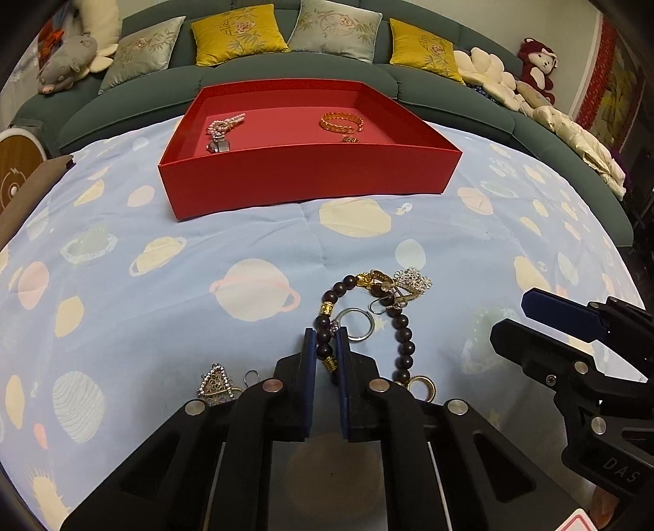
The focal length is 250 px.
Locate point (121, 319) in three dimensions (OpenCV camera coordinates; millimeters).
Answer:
(-125, 27, 114)

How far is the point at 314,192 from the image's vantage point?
18.5cm

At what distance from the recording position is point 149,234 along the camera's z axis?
0.154 meters

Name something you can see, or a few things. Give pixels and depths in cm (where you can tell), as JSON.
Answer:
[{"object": "gold bangle", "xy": [341, 120]}, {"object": "red box", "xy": [307, 179], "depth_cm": 17.2}, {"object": "dark beaded bracelet", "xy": [403, 330]}, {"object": "brown notebook", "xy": [24, 196]}, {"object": "silver ring", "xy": [359, 322]}, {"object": "gold ring", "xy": [423, 385]}]

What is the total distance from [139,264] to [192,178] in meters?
0.069

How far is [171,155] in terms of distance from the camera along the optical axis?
0.146 meters

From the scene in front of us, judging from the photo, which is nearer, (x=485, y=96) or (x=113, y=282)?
(x=113, y=282)

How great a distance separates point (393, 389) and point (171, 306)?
0.409ft

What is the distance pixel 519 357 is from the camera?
85 millimetres

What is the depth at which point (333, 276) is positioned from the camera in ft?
0.498

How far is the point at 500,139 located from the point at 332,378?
1.350 meters

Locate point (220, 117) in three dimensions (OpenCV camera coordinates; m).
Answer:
(-0.152, -0.222, 0.283)

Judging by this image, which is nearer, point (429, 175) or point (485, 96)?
point (429, 175)

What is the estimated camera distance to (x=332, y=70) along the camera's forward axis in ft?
2.234

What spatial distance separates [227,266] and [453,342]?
14.4cm

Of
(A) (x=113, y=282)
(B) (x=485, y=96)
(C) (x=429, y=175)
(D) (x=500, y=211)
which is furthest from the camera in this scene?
(B) (x=485, y=96)

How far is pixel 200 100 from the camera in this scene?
232 millimetres

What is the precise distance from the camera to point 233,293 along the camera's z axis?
0.137m
